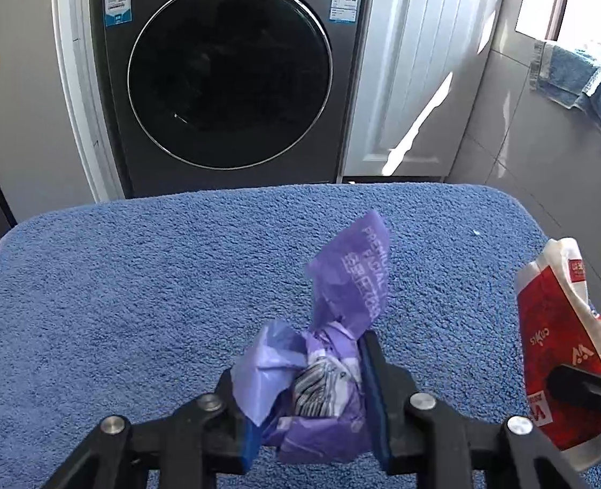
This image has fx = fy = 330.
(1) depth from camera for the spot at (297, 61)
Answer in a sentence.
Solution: The spot at (297, 61) appears at a camera distance of 66.4 centimeters.
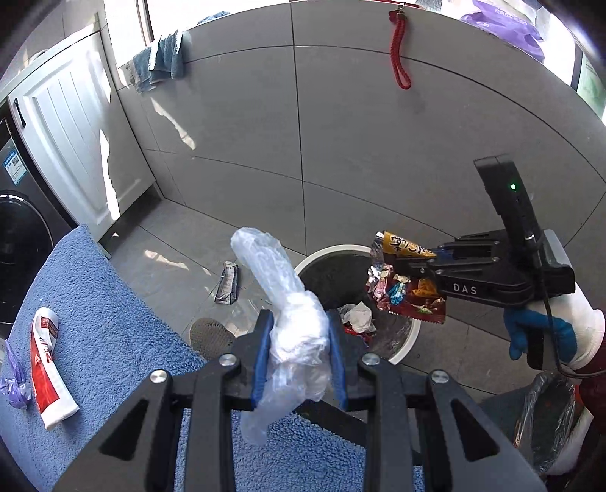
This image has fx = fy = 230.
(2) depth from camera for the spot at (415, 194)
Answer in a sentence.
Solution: The spot at (415, 194) appears at a camera distance of 38.3 centimeters.
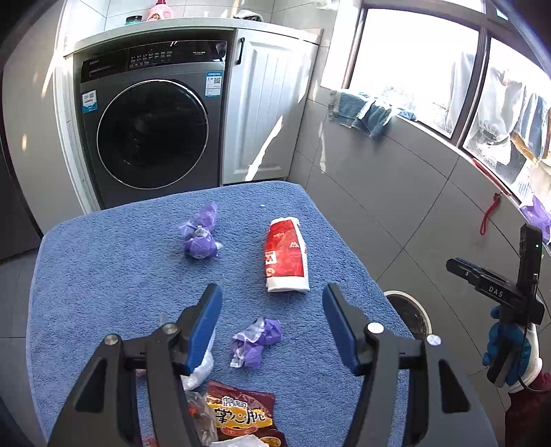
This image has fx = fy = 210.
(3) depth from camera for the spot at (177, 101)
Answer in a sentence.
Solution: The spot at (177, 101) appears at a camera distance of 62.6 centimeters.
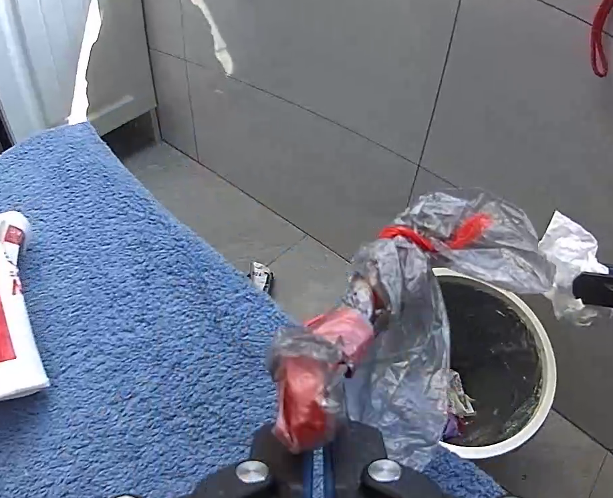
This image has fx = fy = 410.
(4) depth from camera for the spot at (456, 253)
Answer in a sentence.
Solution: The spot at (456, 253) appears at a camera distance of 14.3 centimeters.
